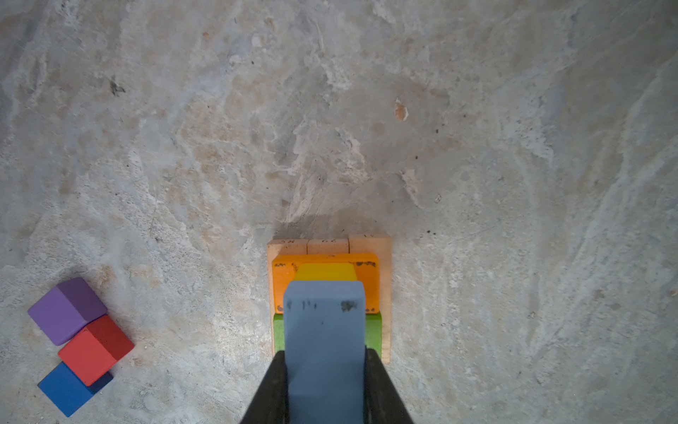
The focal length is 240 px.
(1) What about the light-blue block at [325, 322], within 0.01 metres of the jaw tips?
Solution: no
